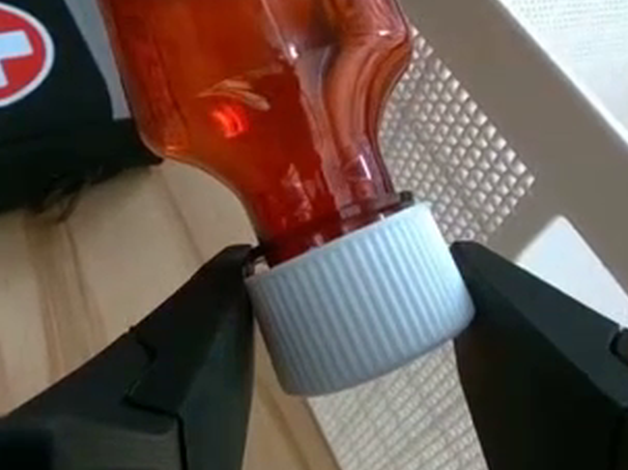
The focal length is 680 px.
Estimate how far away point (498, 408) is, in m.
0.09
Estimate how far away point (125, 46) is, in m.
0.10
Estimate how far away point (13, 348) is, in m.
0.28
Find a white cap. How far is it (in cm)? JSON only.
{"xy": [357, 315], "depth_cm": 8.6}
